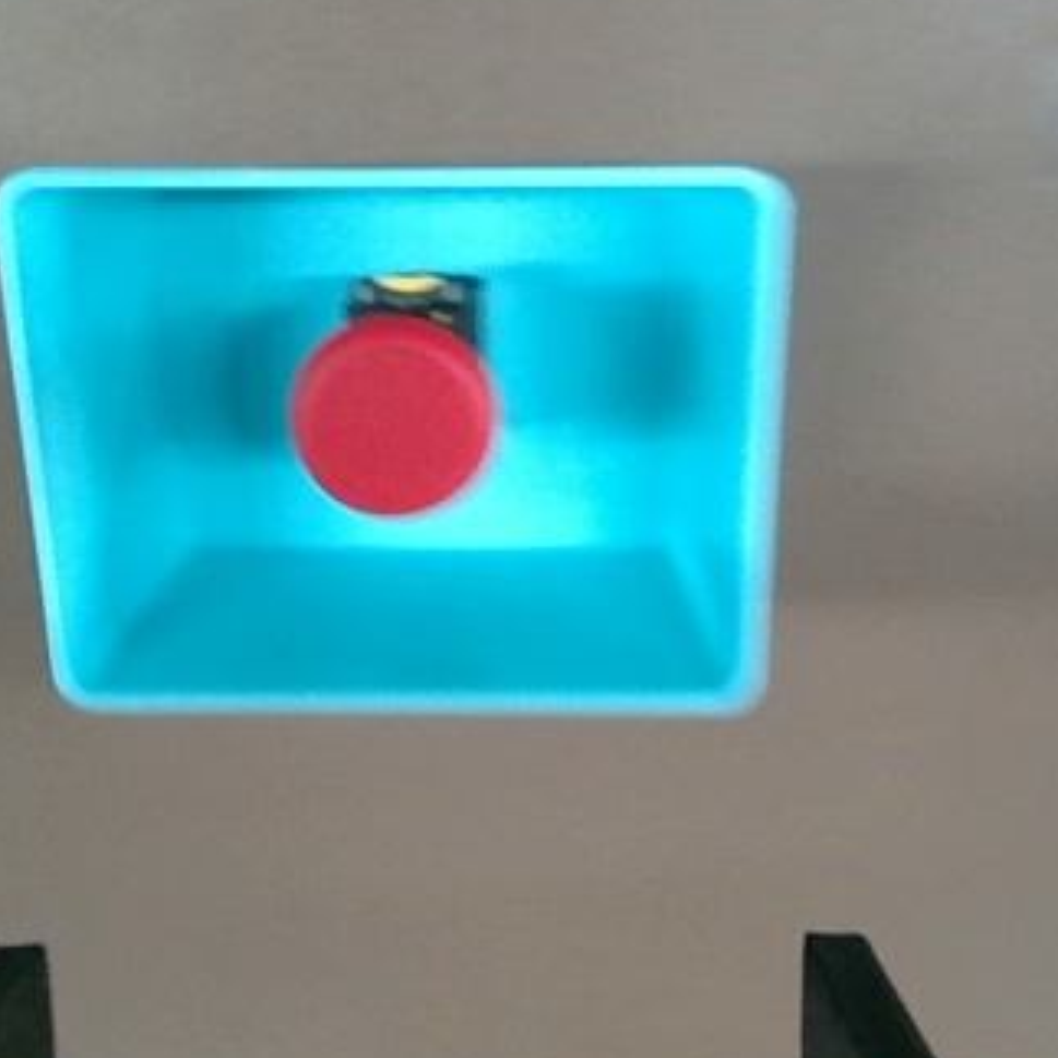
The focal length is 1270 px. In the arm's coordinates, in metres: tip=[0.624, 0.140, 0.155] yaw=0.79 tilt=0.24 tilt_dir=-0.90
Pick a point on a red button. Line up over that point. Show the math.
Red button: pixel (391, 401)
Spot straight below the gripper: (490, 536)
Gap right in the picture ≈ -0.012 m
Gap up in the picture ≈ 0.055 m
Picture right, in the arm's axes = (cos(yaw), sin(yaw)) = (cos(0.79), sin(0.79)) = (0.704, 0.710)
Picture up, in the arm's axes = (-sin(yaw), cos(yaw)) = (-0.710, 0.704)
Move = gap right * picture right + gap up * picture up = -0.012 * (0.704, 0.710) + 0.055 * (-0.710, 0.704) = (-0.047, 0.030) m
Target = tip + move = (0.624, 0.140) + (-0.047, 0.030) = (0.577, 0.170) m
Distance to move = sqrt((-0.047)^2 + 0.030^2) = 0.056 m
Lined up before the move (within 0.02 m)? 0.056 >= 0.02, so no
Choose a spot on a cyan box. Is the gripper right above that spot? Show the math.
Cyan box: pixel (594, 574)
Spot straight below the gripper: (490, 536)
Gap right in the picture ≈ 0.025 m
Gap up in the picture ≈ -0.007 m
Picture right, in the arm's axes = (cos(yaw), sin(yaw)) = (cos(0.79), sin(0.79)) = (0.704, 0.710)
Picture up, in the arm's axes = (-sin(yaw), cos(yaw)) = (-0.710, 0.704)
Move = gap right * picture right + gap up * picture up = 0.025 * (0.704, 0.710) + (-0.007) * (-0.710, 0.704) = (0.023, 0.013) m
Target = tip + move = (0.624, 0.140) + (0.023, 0.013) = (0.647, 0.153) m
Distance to move = sqrt(0.023^2 + 0.013^2) = 0.026 m
Lined up (within 0.02 m)? 0.026 >= 0.02, so no
